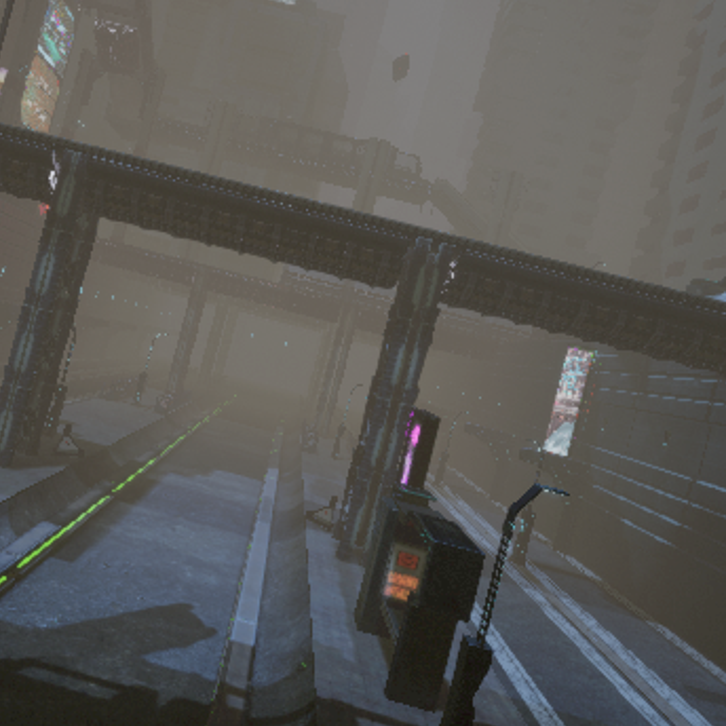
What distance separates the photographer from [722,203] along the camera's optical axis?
6001cm

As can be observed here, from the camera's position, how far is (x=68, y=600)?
690 inches

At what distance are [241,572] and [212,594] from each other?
106 inches

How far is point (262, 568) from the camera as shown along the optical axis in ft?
74.1

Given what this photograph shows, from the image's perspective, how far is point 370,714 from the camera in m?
14.7

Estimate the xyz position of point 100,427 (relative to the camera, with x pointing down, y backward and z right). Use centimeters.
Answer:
(356, -3614, -1482)

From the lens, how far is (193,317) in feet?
191

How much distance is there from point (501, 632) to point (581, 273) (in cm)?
1238

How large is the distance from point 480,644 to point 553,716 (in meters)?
5.85

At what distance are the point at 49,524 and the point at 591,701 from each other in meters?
16.2

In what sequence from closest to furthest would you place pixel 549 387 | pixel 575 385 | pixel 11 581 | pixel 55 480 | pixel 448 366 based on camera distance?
pixel 11 581
pixel 55 480
pixel 575 385
pixel 549 387
pixel 448 366

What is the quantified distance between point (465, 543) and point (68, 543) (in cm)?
1335

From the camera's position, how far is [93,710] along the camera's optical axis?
13.4 meters

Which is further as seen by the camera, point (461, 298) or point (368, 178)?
point (368, 178)

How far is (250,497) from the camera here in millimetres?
35185

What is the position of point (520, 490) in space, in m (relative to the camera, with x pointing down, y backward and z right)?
(8.43, -48.18, 10.06)

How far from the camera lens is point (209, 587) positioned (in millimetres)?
21526

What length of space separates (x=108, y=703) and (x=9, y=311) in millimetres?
40119

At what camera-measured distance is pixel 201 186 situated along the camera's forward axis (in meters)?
25.0

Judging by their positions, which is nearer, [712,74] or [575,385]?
[575,385]

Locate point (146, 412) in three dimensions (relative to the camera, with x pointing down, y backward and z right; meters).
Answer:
(3.44, -46.05, -15.47)

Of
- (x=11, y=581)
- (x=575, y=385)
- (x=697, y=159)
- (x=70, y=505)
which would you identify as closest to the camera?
(x=11, y=581)

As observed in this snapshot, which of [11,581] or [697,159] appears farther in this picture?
[697,159]
